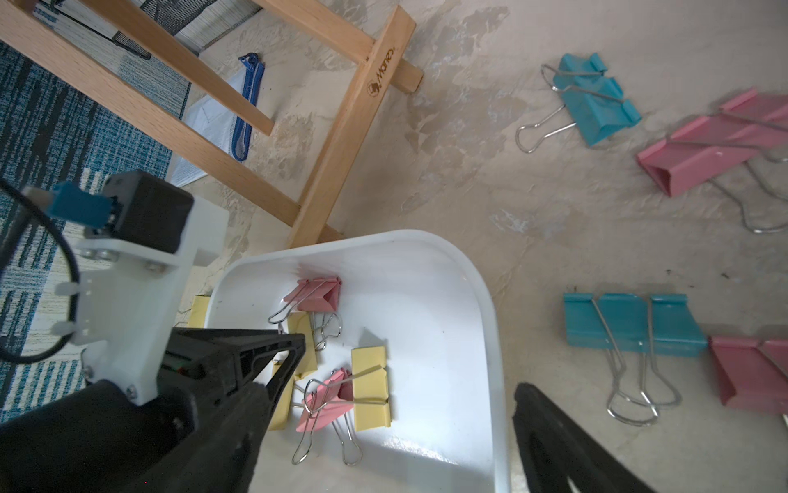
TCP move to the wooden easel (L/R, U/D, F/B): 0.7 centimetres left, 10.4 centimetres up, 17.8 centimetres forward
